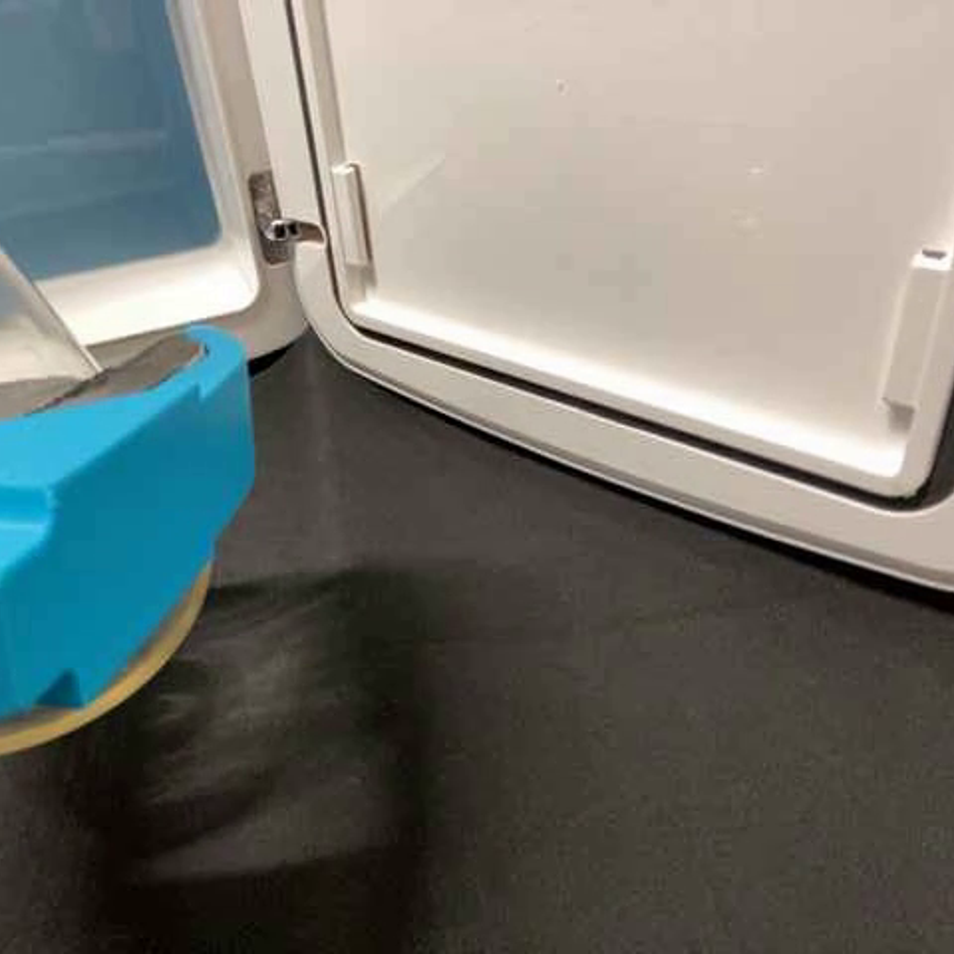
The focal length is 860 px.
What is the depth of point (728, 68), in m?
0.19
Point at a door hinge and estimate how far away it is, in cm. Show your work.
Pixel: (283, 233)
Edges: (255, 176), (293, 245)
Apparent span = √((293 − 255)² + (245 − 176)²) = 79 px
Physical span ≈ 3.1 cm
Depth = focal length × physical span ÷ apparent span = 860 × 3.1 ÷ 79 = 33.7 cm
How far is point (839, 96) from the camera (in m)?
0.17
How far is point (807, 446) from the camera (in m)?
0.21
